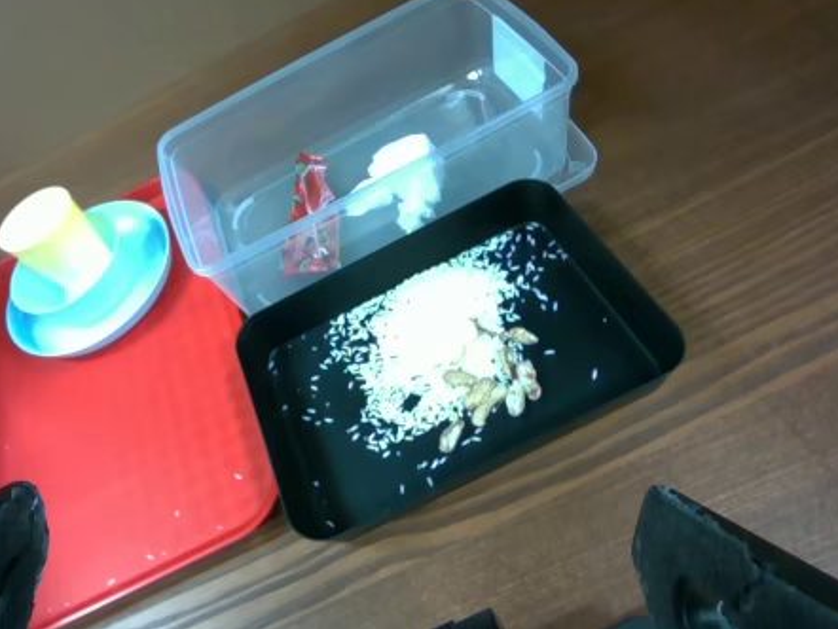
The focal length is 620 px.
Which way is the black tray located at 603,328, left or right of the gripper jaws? right
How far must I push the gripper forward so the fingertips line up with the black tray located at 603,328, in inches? 11.9 inches
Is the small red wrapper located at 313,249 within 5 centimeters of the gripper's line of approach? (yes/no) no
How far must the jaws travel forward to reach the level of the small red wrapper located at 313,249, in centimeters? 35.8 centimeters
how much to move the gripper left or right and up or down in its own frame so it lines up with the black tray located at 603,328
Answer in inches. right 7.1 inches / down 5.1 inches
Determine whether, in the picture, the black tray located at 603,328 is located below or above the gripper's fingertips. above
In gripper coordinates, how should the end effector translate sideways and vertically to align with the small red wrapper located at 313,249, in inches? left 0.9 inches / down 3.7 inches
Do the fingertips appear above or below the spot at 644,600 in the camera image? above
